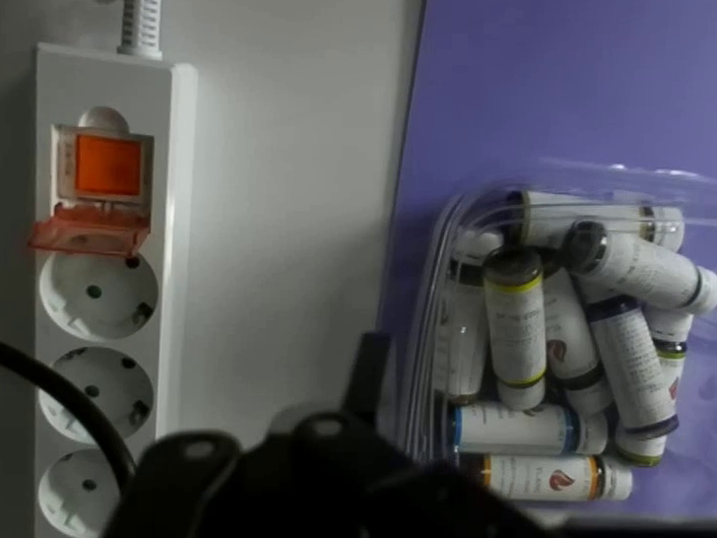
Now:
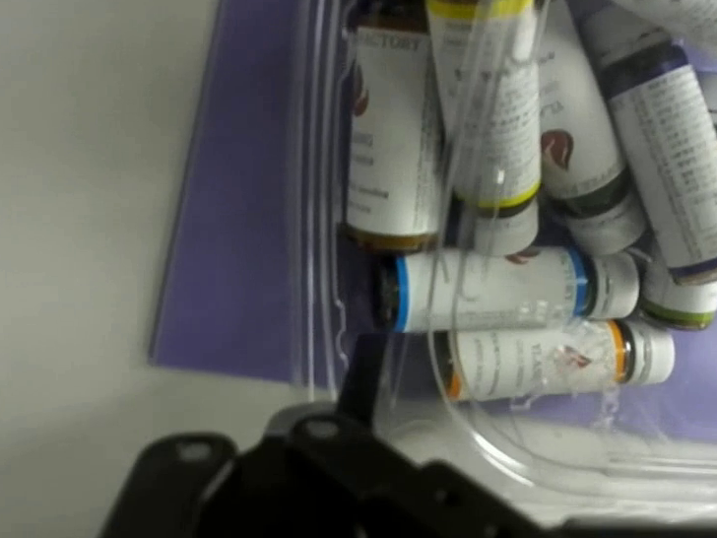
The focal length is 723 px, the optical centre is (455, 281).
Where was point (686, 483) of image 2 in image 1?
out of view
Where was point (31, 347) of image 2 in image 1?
hidden
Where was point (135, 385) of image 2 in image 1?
hidden
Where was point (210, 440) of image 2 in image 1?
on the gripper
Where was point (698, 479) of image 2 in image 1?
out of view
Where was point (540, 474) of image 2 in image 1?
out of view
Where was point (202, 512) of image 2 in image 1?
on the gripper
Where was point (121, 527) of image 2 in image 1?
on the gripper
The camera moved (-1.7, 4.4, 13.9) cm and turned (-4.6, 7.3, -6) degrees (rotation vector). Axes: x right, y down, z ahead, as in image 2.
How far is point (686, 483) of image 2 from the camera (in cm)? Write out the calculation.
Same point in image 1: out of view, so can't triangulate
Depth ≈ 28.6 cm
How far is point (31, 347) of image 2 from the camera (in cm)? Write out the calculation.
Same point in image 1: hidden, so can't triangulate
Depth ≈ 19.8 cm
